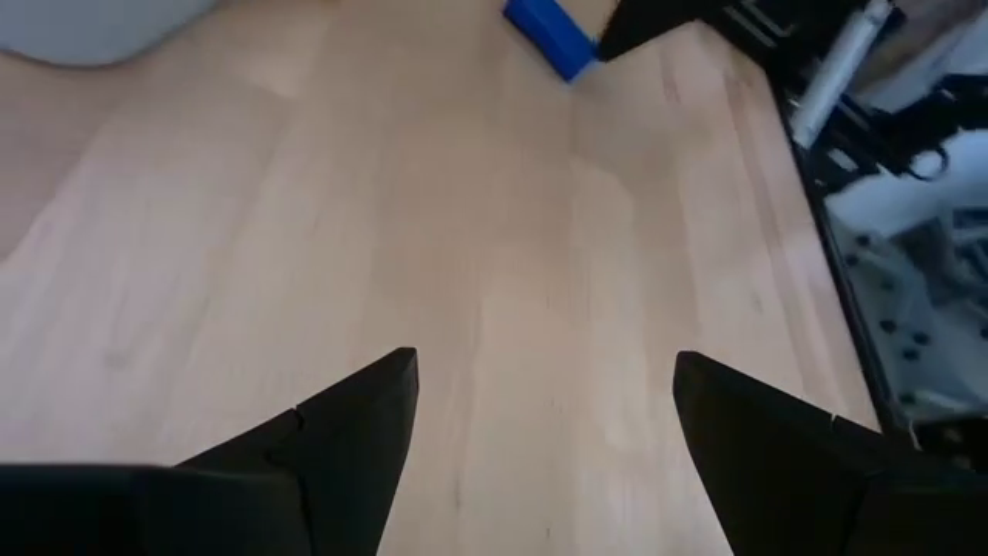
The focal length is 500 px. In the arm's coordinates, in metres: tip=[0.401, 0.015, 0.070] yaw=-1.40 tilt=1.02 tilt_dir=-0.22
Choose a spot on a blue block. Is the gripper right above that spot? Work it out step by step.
Blue block: pixel (553, 40)
Spot straight below the gripper: (407, 447)
Gap right in the picture ≈ 0.062 m
Gap up in the picture ≈ 0.250 m
Picture right, in the arm's axes = (cos(yaw), sin(yaw)) = (cos(-1.40), sin(-1.40)) = (0.170, -0.985)
Picture up, in the arm's axes = (-sin(yaw), cos(yaw)) = (0.985, 0.170)
Move = gap right × picture right + gap up × picture up = 0.062 × (0.170, -0.985) + 0.250 × (0.985, 0.170) = (0.257, -0.019) m
Goal = tip + move = (0.401, 0.015) + (0.257, -0.019) = (0.658, -0.004) m
Length of the move = √(0.257² + (-0.019)²) = 0.258 m
Lined up (within 0.02 m)? 0.258 ≥ 0.02, so no
